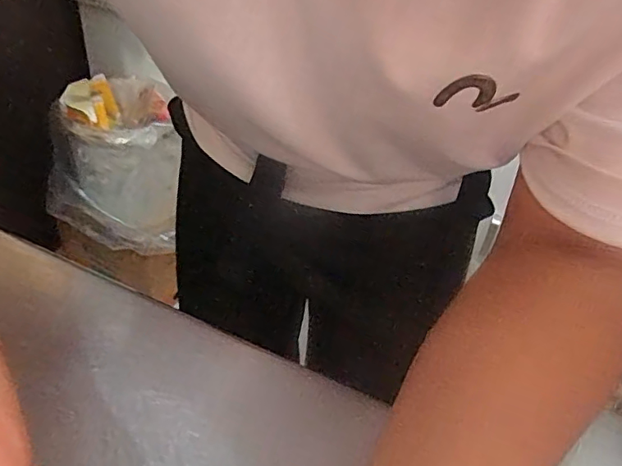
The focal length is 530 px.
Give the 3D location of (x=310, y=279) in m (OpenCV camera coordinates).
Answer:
(0.000, 0.044, 0.496)

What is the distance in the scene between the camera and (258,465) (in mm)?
240

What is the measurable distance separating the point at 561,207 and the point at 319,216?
0.939ft

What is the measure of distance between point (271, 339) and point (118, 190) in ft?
2.396

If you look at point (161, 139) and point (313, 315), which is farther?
point (161, 139)

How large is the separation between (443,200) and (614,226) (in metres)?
0.232

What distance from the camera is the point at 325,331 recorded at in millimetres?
479

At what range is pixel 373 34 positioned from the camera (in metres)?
0.225

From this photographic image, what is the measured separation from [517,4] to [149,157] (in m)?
0.976

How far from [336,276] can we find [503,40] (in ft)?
1.031

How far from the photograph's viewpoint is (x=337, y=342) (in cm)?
47.3

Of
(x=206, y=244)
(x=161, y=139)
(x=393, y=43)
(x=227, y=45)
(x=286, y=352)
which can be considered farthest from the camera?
(x=161, y=139)

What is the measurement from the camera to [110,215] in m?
1.091

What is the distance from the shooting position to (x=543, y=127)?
238 millimetres

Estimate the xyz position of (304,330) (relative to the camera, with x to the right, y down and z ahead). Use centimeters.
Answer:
(-0.6, 8.9, 48.0)

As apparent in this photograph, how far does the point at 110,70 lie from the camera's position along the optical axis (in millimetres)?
1237

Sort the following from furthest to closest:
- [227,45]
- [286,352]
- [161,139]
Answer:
[161,139]
[286,352]
[227,45]

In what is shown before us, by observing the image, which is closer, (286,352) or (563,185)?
(563,185)

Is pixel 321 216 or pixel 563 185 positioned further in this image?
pixel 321 216

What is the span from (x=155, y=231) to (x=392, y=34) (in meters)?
1.017

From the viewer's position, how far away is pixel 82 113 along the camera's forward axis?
102.4 cm

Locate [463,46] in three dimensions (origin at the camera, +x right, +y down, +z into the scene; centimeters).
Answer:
(6.1, -7.5, 21.2)

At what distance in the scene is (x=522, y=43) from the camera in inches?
8.04
